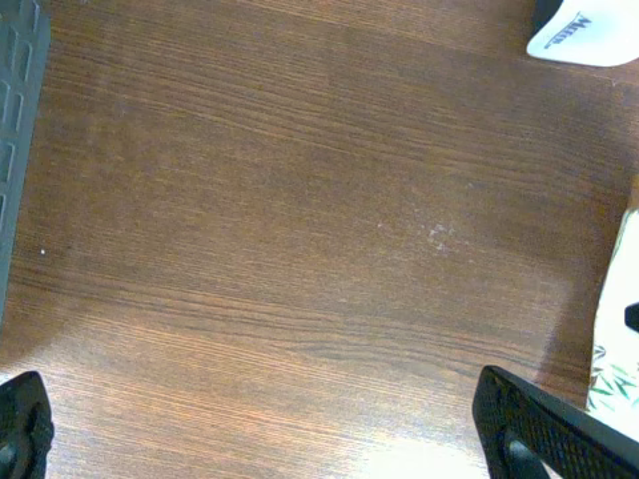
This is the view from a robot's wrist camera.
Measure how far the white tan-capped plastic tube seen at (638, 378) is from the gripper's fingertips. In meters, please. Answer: 0.391 m.
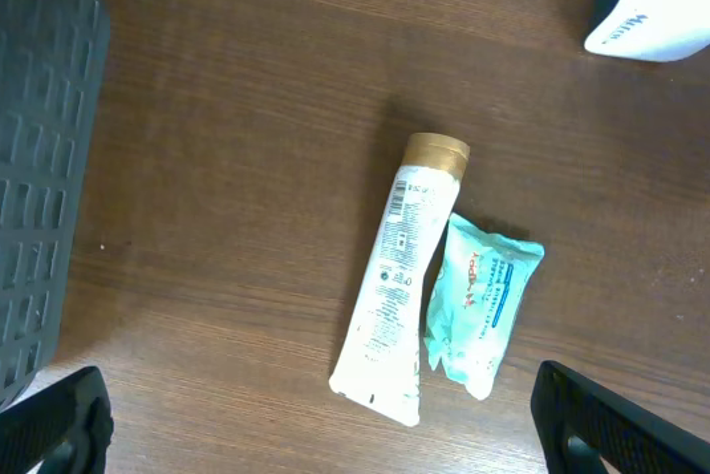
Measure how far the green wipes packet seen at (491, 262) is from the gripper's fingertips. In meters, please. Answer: 0.258 m.
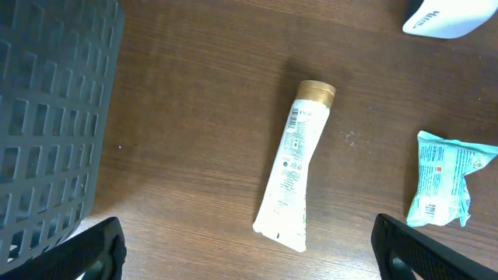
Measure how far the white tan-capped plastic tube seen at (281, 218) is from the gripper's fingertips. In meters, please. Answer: 0.242 m.
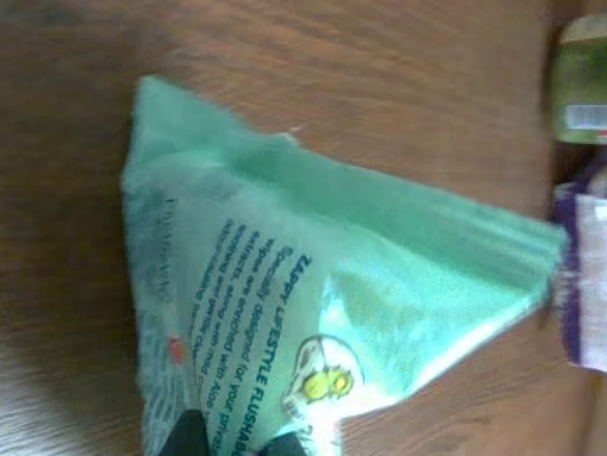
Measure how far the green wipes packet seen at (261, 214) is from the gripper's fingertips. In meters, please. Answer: 0.039 m.
